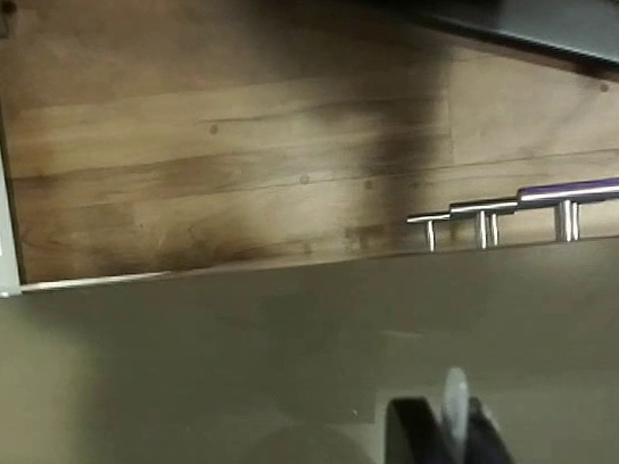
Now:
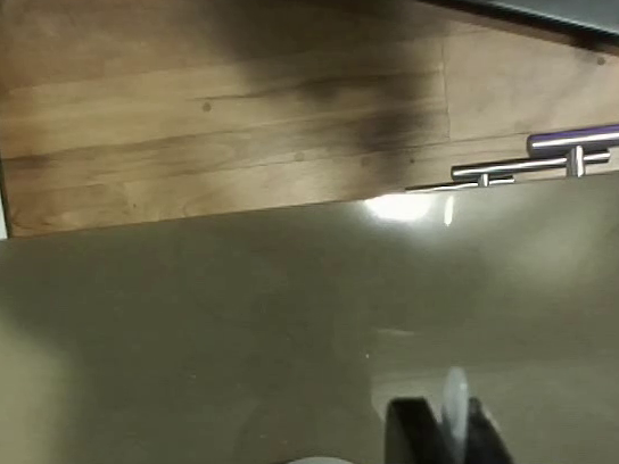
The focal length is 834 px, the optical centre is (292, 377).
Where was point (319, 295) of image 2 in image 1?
[310, 353]
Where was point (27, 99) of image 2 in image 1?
[37, 120]
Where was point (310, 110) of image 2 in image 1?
[315, 134]
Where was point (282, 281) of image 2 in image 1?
[275, 339]
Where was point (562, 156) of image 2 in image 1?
[552, 206]
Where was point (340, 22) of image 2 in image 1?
[346, 47]
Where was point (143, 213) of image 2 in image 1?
[150, 233]
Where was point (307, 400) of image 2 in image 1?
[298, 453]
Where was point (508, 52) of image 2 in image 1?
[512, 79]
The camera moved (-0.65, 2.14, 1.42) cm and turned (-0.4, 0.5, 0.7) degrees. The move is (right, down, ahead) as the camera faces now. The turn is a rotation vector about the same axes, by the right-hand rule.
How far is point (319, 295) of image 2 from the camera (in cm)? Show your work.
Match in image 1: (310, 353)
Lens distortion: small
Without the rotation = (310, 353) rotated by (0.4, -0.5, -0.7) degrees = (302, 347)
Shift in y = 347 - 295 = 52 px
Pixels from centre = 347 - 377 = -30 px
Depth = (focal length · move down - pixels from centre · move ahead) / shift = (834 · 2.14 - (-30) · 1.42) / 52 = (1784.76 - (-42.6)) / 52 = 1827.36 / 52 = 35.1 cm
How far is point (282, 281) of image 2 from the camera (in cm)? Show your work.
Match in image 1: (275, 339)
Lens distortion: small
Without the rotation = (275, 339) rotated by (0.4, -0.5, -0.7) degrees = (267, 333)
Shift in y = 333 - 281 = 52 px
Pixels from centre = 333 - 377 = -44 px
Depth = (focal length · move down - pixels from centre · move ahead) / shift = (834 · 2.14 - (-44) · 1.42) / 52 = (1784.76 - (-62.48)) / 52 = 1847.24 / 52 = 35.5 cm
